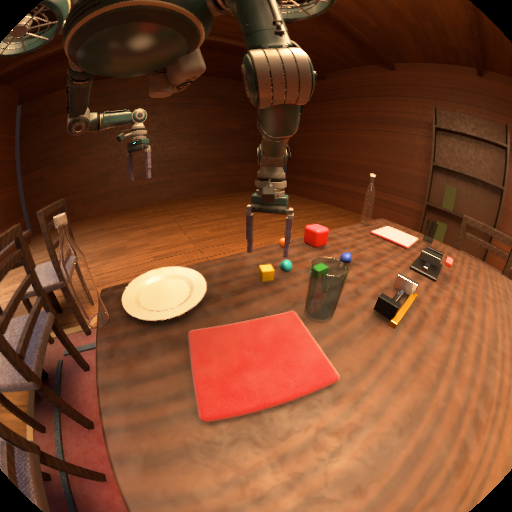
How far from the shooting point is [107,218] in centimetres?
404.5

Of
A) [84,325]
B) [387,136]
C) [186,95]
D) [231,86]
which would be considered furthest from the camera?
[231,86]

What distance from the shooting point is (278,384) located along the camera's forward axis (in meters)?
0.25

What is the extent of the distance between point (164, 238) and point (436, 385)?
3161 millimetres

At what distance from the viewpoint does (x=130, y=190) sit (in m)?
4.70

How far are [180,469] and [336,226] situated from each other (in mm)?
3817

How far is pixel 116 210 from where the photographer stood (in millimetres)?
4669

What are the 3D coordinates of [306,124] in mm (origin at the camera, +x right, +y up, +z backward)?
(1532, 3989, -5056)

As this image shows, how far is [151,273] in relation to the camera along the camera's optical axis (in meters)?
0.51

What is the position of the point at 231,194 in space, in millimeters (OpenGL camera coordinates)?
(-784, 1969, -6194)

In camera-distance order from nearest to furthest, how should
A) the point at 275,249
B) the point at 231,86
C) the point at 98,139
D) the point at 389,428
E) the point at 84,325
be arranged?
the point at 389,428
the point at 275,249
the point at 84,325
the point at 98,139
the point at 231,86

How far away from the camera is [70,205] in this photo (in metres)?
3.76

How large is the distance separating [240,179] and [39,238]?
6525mm

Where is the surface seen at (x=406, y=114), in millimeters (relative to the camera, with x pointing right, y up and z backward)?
(3203, 3011, -2646)

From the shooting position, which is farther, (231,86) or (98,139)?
(231,86)

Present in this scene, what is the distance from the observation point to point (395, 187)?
3.53 metres

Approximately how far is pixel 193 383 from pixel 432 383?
421 millimetres

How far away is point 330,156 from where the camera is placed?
477.6 centimetres

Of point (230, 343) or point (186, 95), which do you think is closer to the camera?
point (230, 343)

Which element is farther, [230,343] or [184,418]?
[230,343]

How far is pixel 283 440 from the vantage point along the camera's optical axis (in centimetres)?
18.3

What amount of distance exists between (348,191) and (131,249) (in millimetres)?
4957

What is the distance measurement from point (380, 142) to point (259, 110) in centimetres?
493.1
